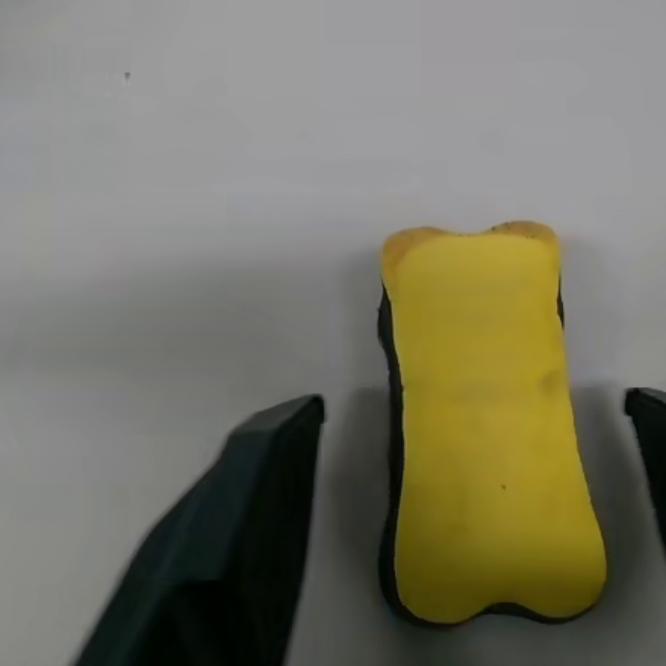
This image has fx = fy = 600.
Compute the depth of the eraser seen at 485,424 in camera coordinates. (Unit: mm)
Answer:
~99 mm
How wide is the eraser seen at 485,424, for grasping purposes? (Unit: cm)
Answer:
~3.1 cm
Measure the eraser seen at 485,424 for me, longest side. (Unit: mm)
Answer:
~67 mm
